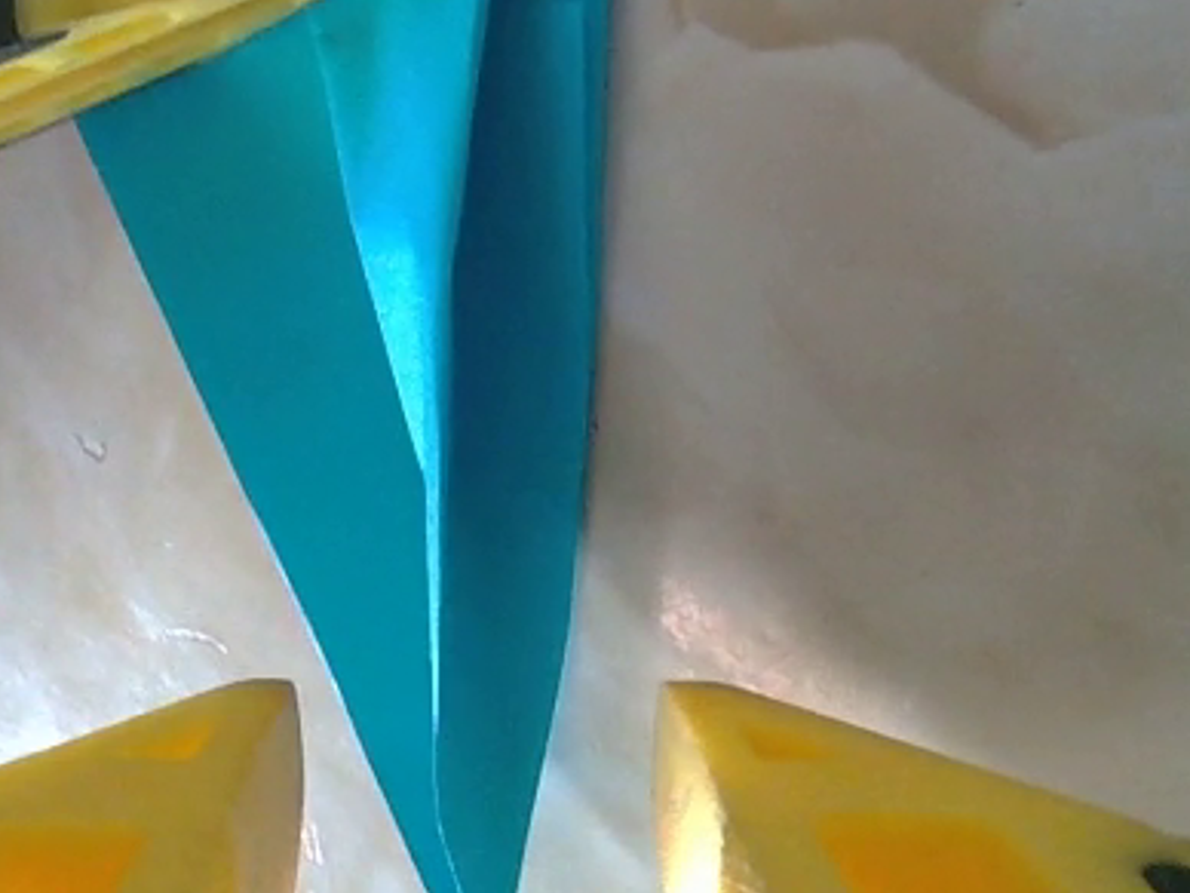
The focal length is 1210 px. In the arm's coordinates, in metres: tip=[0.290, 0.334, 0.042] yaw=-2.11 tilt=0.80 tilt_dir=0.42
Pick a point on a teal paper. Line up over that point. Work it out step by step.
Teal paper: at (360, 204)
Going straight down, the gripper lands at: (683, 643)
Offset right in the image ~ -0.035 m
Offset up in the image ~ 0.043 m
Image right, in the arm's axes = (cos(yaw), sin(yaw)) = (cos(-2.11), sin(-2.11)) = (-0.513, -0.858)
Image up, in the arm's axes = (-sin(yaw), cos(yaw)) = (0.858, -0.513)
Move = offset right * image right + offset up * image up = -0.035 * (-0.513, -0.858) + 0.043 * (0.858, -0.513) = (0.055, 0.008) m
Goal = tip + move = (0.290, 0.334) + (0.055, 0.008) = (0.345, 0.342) m
Length of the move = sqrt(0.055**2 + 0.008**2) = 0.056 m
Lined up already (within 0.02 m)? 0.056 >= 0.02, so no
